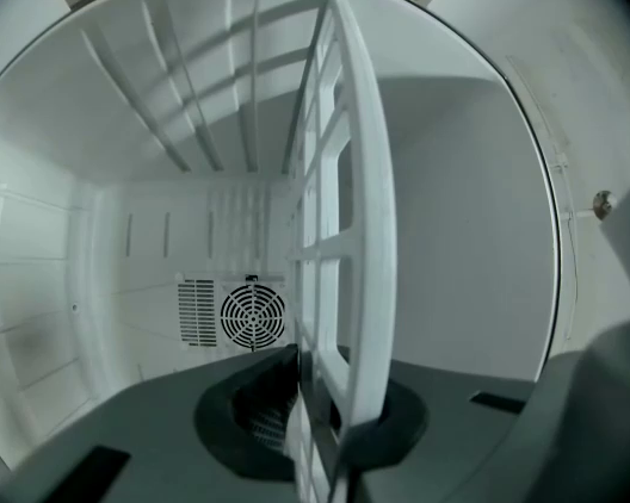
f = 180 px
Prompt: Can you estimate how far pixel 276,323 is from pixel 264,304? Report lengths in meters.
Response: 0.029 m.

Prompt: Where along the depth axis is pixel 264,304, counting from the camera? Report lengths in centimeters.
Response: 20.7 cm.

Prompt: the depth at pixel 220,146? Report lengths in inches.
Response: 5.6 in.

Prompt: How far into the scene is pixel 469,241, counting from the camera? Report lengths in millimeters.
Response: 153 mm.

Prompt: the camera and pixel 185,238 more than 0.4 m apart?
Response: No.

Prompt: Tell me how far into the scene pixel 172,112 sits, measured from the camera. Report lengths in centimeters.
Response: 9.0 cm.

